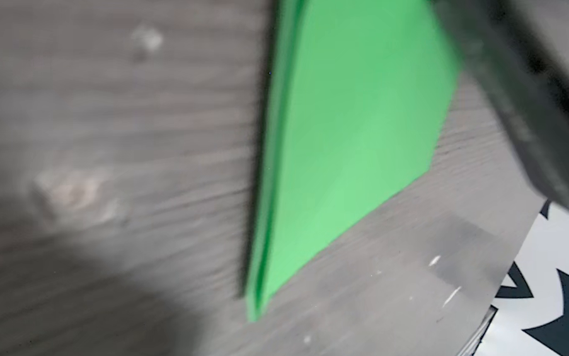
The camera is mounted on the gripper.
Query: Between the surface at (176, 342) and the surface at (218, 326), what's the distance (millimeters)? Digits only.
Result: 13
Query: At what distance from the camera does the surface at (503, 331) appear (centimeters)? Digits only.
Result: 68.4
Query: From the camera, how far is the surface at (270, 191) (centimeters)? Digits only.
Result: 9.1
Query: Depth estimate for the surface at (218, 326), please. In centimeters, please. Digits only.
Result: 10.2
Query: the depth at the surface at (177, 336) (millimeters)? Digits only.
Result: 90
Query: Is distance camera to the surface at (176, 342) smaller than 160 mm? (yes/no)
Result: Yes.
